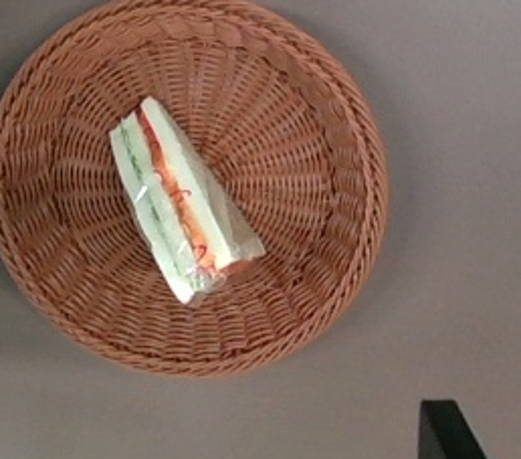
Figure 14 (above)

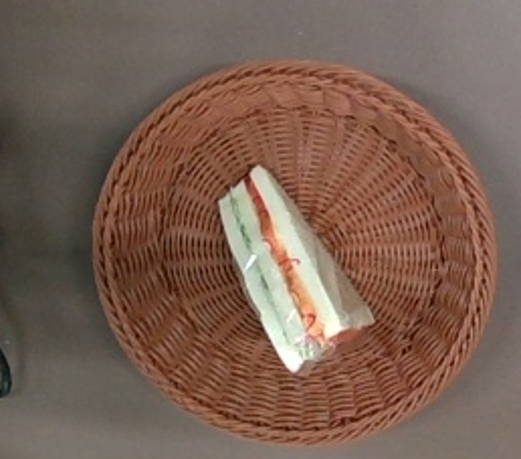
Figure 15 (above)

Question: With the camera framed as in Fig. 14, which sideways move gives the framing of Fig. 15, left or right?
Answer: left

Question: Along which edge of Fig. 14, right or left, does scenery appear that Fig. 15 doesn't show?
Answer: right

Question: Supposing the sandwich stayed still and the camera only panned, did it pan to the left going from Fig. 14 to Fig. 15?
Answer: yes

